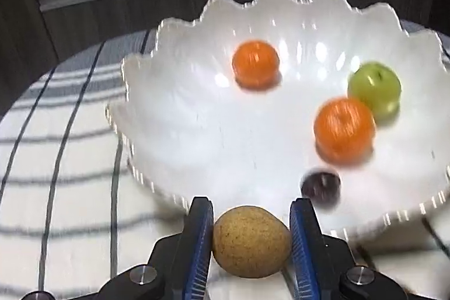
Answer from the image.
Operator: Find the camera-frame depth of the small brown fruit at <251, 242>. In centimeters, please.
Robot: Its depth is about 10.8cm.
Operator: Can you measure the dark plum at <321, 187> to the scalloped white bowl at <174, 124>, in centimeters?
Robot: 13.9cm or so.
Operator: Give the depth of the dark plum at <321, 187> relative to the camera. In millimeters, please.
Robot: Estimated at 239mm.
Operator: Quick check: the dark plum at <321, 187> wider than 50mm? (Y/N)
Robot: N
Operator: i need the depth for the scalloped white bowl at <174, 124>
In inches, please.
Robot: Estimated at 12.0in.
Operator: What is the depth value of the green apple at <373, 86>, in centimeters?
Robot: I'd estimate 28.6cm.
